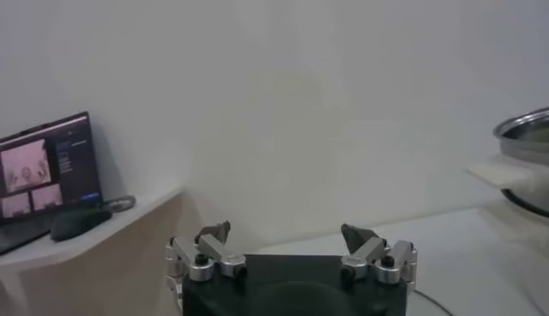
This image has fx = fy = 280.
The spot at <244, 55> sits 65.5 cm from the camera.
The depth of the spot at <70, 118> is 76.2 cm.
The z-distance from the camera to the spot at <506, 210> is 31.7 cm.
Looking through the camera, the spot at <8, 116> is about 81.8 cm away.
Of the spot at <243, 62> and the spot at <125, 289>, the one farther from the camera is the spot at <125, 289>.
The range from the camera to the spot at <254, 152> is 69.8 cm.
